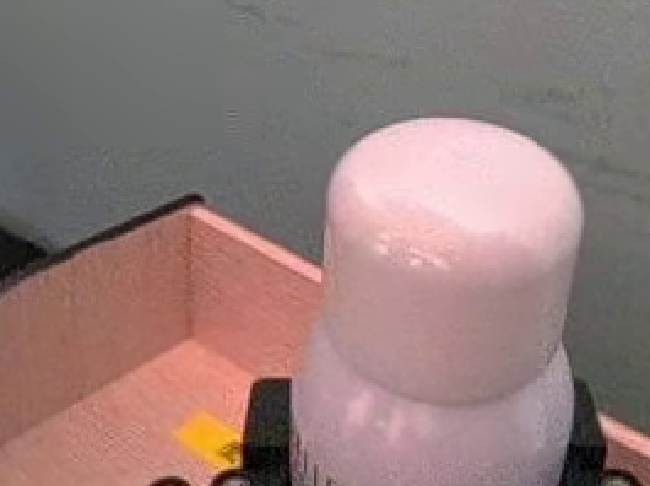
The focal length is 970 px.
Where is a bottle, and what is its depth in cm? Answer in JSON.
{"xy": [432, 389], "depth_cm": 11.9}
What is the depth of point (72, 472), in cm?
29.0
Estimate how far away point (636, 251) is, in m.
0.33
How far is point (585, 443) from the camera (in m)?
0.14
